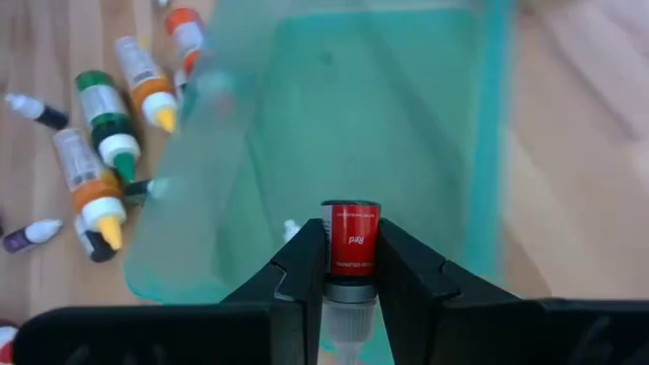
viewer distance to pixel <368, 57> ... 260 mm
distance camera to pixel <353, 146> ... 240 mm
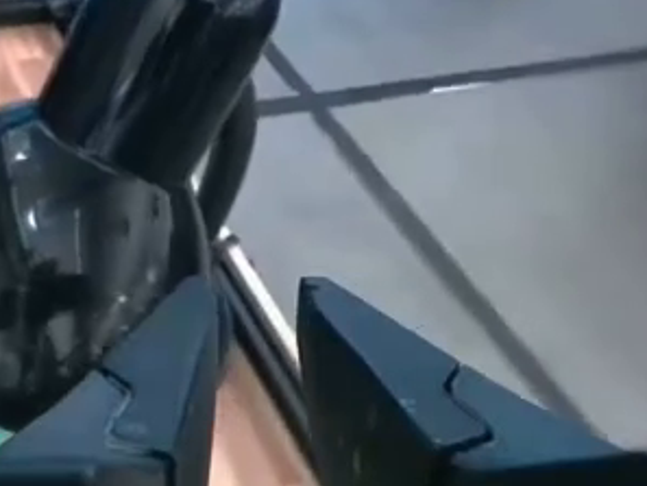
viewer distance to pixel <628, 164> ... 2681 mm
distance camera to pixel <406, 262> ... 1928 mm
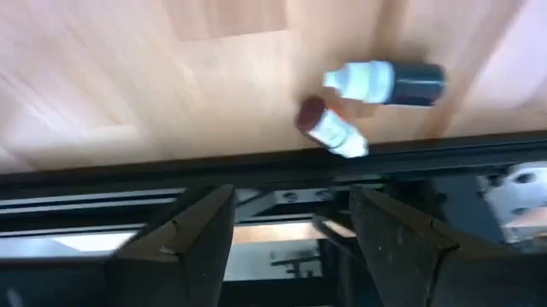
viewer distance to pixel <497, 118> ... 153 mm
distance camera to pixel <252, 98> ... 139 mm
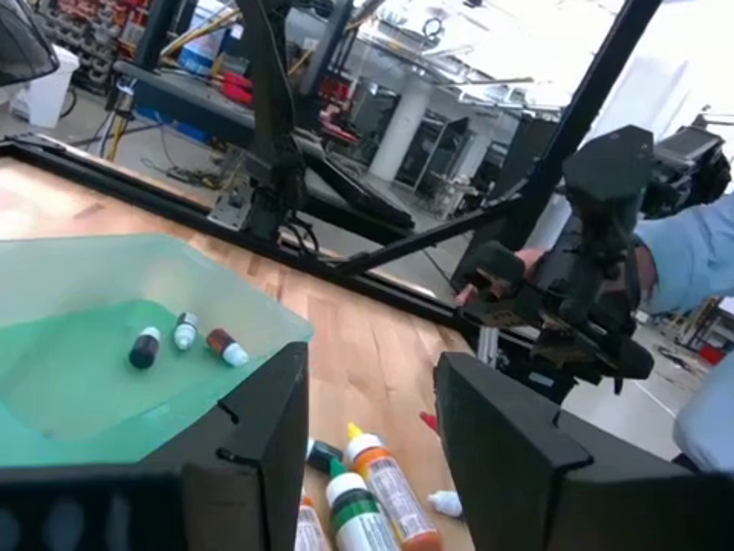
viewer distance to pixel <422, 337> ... 661 mm
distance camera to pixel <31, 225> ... 484 mm
